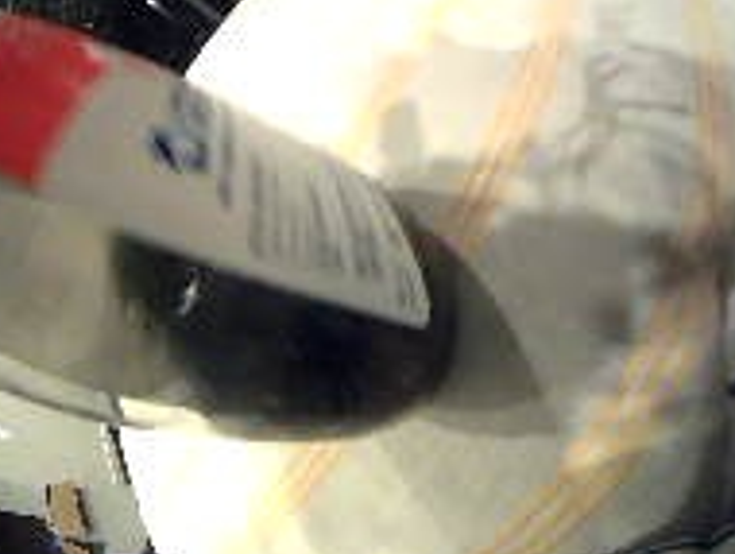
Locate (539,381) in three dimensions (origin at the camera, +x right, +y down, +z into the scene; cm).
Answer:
(4.4, 2.7, 6.7)

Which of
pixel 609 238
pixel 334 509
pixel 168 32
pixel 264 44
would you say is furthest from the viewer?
pixel 168 32

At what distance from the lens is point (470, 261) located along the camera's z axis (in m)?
0.085

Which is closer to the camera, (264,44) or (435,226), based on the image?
(435,226)

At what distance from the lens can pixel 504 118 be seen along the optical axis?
8.9cm

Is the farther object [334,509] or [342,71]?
[342,71]

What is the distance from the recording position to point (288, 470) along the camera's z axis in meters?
0.099

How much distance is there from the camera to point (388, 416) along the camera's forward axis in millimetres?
69

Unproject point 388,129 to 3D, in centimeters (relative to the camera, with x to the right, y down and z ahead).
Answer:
(1.0, -6.3, 11.7)

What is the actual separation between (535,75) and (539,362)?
0.099m

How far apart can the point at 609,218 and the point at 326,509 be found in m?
0.126

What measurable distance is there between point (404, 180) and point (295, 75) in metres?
0.156

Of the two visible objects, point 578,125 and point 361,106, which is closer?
point 578,125

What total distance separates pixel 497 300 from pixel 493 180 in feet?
0.126

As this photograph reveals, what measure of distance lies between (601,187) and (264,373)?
0.095 m

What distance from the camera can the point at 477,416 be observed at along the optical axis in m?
0.072

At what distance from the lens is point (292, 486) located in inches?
3.77

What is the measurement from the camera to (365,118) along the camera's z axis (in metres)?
0.128

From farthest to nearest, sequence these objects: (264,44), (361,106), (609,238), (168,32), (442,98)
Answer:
(168,32) → (264,44) → (361,106) → (442,98) → (609,238)

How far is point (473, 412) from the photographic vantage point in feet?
0.240

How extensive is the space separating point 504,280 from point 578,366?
3.0 centimetres

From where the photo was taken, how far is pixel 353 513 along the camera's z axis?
0.081 metres

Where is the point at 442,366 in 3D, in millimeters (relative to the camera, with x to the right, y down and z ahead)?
(21, 25, 79)
